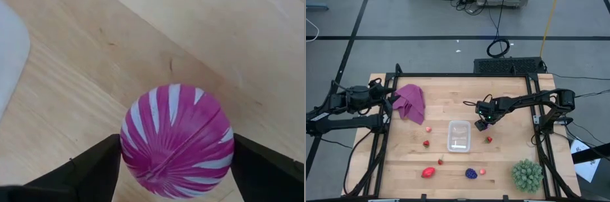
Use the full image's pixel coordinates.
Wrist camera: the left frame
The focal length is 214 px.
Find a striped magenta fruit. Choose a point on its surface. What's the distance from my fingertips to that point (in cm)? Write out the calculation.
Where the fingertips would meet: pixel (173, 142), depth ≈ 10.9 cm
Striped magenta fruit: pixel (176, 141), depth ≈ 8.7 cm
Ahead = object depth − fingertip depth = 8.7 − 10.9 = -2.2 cm
Right of the fingertips ≈ -0.1 cm
Down from the fingertips ≈ -0.4 cm
Straight-line distance = √(ahead² + right² + down²) = √((-2.2)² + (-0.1)² + (-0.4)²) = 2.2 cm
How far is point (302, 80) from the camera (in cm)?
10.3
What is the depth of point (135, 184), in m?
0.15
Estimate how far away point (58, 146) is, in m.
0.15
